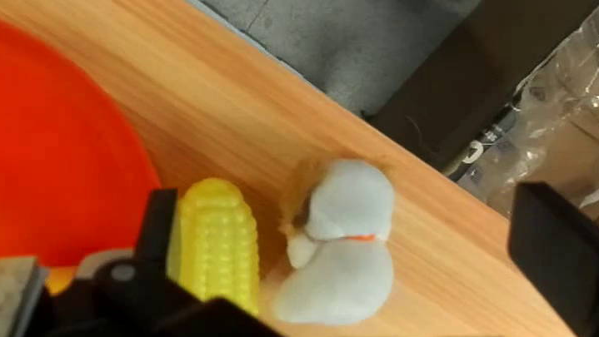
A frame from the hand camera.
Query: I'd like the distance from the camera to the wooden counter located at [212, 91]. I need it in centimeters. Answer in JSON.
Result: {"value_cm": 25.3}
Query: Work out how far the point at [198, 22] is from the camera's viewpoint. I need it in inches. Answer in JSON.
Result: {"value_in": 9.7}
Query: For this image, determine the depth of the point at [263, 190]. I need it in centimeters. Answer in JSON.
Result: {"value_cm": 26.5}
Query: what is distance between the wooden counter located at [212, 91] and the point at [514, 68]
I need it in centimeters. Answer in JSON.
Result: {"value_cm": 38.9}
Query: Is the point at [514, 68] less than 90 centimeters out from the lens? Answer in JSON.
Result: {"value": true}
